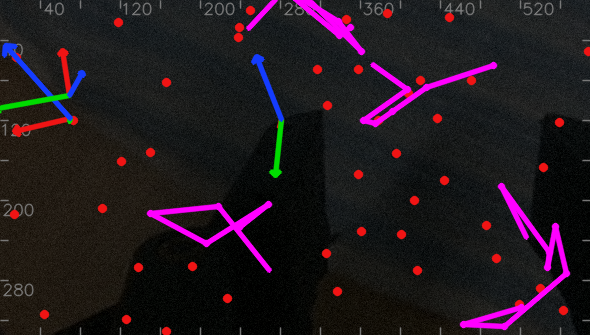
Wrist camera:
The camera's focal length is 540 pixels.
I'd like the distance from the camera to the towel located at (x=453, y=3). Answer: 14.0 cm
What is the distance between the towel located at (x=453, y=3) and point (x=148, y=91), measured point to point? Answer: 8.8 cm
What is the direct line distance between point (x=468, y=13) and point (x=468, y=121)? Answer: 2.9 cm
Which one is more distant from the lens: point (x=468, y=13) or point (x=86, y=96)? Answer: point (x=86, y=96)
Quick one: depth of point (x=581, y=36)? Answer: 13.3 cm
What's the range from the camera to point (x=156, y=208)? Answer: 16.0 cm
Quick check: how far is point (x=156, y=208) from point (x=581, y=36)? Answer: 12.5 cm
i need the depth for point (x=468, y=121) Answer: 14.1 cm
